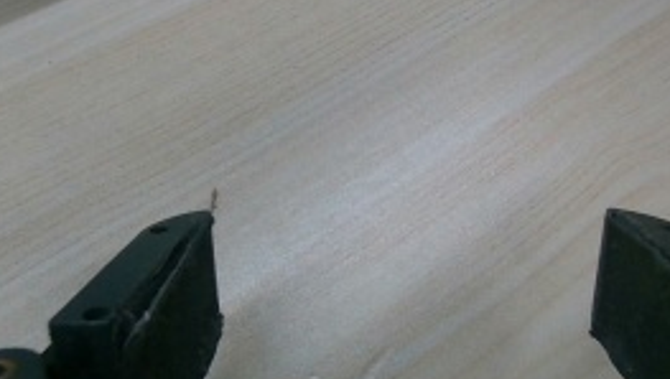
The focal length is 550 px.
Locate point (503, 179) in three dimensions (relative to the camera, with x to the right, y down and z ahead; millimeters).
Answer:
(42, -3, 137)

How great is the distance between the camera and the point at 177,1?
16.1 cm

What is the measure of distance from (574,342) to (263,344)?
6.9cm

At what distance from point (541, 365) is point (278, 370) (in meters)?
0.057

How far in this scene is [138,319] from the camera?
71 millimetres

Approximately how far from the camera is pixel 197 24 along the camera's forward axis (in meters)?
0.157

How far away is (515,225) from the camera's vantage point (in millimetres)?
132

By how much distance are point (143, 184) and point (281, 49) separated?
52mm

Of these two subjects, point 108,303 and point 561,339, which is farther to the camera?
point 561,339

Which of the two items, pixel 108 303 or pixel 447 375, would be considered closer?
pixel 108 303

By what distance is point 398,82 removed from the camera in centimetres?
14.9

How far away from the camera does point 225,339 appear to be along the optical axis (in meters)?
0.119

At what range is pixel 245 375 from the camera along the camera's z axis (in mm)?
116

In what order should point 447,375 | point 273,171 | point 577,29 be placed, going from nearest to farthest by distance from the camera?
1. point 447,375
2. point 273,171
3. point 577,29

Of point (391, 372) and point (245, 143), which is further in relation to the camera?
point (245, 143)

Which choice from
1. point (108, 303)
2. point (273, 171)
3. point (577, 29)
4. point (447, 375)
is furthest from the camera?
point (577, 29)

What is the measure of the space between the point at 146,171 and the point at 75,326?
0.250 feet

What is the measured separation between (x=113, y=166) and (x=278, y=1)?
66 millimetres

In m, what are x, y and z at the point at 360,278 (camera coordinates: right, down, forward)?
(0.006, 0.020, 0.125)

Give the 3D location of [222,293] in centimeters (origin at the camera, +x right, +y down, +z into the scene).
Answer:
(-2.5, 2.3, 12.4)

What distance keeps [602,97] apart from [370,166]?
0.068 metres

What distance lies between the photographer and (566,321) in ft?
0.397

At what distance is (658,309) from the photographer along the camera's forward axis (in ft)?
0.240
